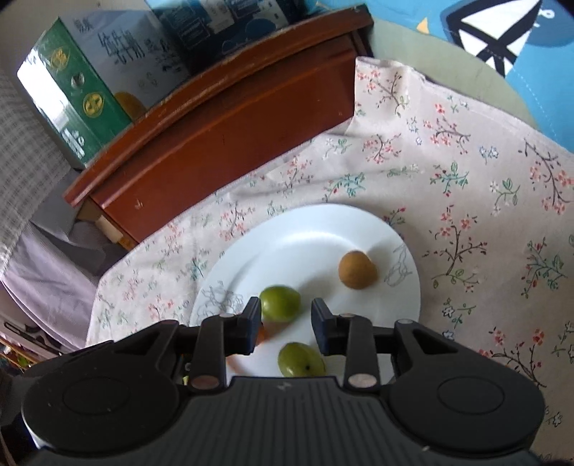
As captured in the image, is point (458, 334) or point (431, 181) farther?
point (431, 181)

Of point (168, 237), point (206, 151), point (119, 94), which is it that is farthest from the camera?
point (168, 237)

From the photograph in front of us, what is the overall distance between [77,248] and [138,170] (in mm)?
326

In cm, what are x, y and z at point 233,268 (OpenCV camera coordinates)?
(-5.1, 2.8, 27.0)

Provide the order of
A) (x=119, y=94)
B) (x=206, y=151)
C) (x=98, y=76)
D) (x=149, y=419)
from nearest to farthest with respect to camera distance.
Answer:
(x=149, y=419), (x=98, y=76), (x=119, y=94), (x=206, y=151)

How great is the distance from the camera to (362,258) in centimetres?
18.8

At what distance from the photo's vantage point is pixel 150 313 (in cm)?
30.6

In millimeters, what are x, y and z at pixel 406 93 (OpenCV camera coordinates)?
(137, -166, 243)

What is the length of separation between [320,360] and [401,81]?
0.287m

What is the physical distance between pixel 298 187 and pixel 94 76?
291mm

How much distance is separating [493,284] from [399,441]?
17.2 centimetres

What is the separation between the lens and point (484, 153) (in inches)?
6.63

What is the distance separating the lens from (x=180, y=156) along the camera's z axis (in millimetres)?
324

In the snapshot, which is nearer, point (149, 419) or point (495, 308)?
point (149, 419)

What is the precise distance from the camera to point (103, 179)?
30.4 cm

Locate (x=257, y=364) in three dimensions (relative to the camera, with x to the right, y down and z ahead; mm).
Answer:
(-20, 97, 194)

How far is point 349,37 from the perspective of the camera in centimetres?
25.3

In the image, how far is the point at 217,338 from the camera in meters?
0.079

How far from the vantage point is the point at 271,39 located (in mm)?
233

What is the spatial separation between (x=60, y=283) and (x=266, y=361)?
0.582 metres

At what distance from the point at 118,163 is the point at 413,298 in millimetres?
361

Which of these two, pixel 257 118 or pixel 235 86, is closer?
pixel 235 86

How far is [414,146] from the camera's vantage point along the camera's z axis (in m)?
0.264
